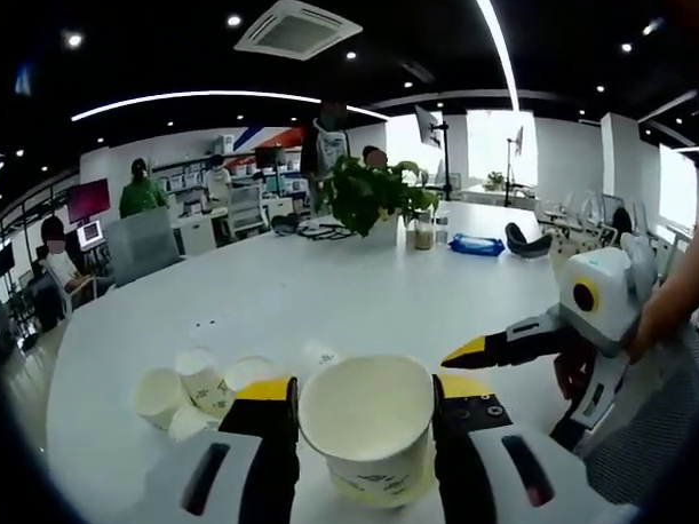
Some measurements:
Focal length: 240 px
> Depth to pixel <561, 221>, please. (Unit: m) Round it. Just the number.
2.8
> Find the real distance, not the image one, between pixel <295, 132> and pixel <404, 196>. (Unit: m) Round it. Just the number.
6.5
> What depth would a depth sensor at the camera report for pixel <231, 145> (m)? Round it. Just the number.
4.5
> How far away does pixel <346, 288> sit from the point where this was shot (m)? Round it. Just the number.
0.5
